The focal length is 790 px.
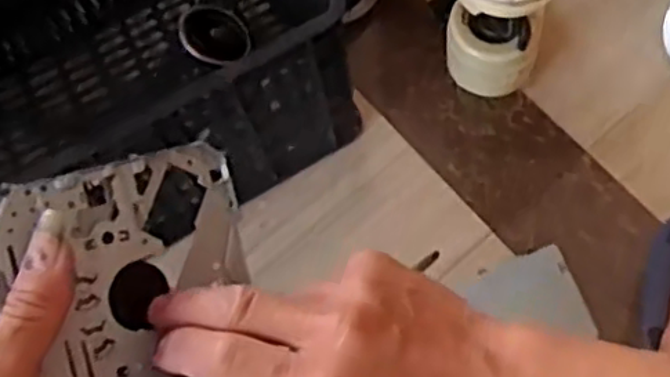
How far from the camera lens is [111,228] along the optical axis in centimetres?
37.1

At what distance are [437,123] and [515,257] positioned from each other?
0.184 metres

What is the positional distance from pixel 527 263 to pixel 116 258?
58.7cm

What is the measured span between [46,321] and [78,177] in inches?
2.62

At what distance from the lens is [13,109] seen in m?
1.008

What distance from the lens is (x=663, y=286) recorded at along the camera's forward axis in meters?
0.795

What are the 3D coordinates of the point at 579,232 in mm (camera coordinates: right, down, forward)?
(277, 48, 879)

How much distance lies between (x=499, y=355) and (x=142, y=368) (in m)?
0.158

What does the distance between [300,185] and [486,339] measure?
57.6 centimetres

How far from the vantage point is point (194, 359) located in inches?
13.49

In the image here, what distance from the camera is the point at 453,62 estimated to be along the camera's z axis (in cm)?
90.1

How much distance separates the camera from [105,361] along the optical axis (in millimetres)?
362

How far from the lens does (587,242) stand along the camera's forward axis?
873 mm

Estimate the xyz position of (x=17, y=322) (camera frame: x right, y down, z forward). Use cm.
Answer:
(-11.9, 4.9, 31.9)

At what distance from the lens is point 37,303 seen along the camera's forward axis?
1.067 feet

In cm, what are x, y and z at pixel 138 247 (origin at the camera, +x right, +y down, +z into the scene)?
(-8.9, 2.5, 37.7)

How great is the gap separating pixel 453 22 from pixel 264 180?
10.95 inches

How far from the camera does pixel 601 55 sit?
955mm
